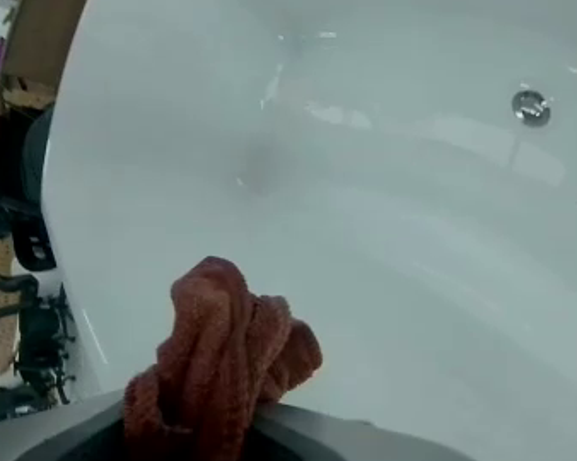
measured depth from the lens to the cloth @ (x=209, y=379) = 7.1 centimetres
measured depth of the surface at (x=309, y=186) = 53.9 centimetres
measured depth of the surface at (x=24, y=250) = 72.1 centimetres
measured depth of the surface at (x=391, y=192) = 46.6 centimetres
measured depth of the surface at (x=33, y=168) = 60.5 centimetres
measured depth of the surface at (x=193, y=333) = 7.9 centimetres
